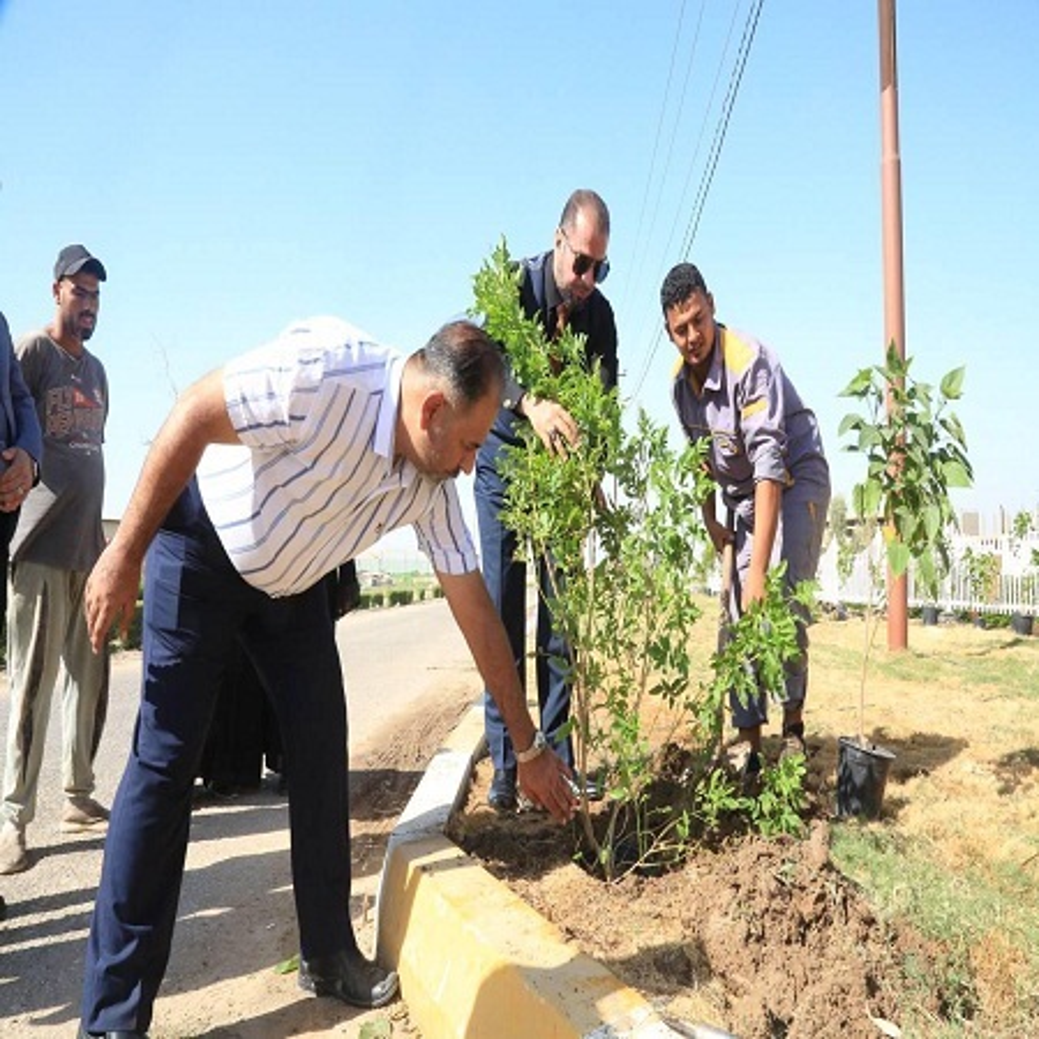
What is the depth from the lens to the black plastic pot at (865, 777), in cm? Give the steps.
Opposite edges: (858, 736), (858, 818)
Actual span parallel to the image plane ~ 30.3 cm
Apparent span = 818 - 736 = 82 px
Focal length ~ 980 px
Depth = focal length * actual span / apparent span = 980 * 30.3 / 82 = 362.1 cm
